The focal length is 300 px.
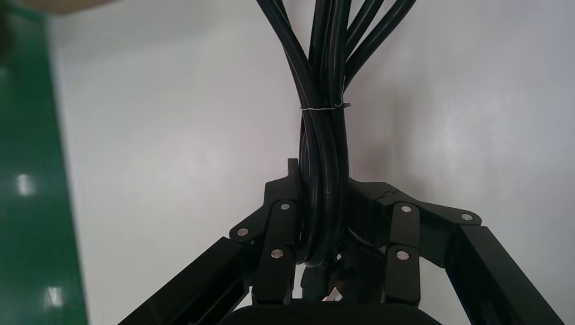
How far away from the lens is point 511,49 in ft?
1.060

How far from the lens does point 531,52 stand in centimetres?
31.9

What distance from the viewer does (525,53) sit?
0.321m

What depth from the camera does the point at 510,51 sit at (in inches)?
12.73

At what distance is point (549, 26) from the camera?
31.3 cm
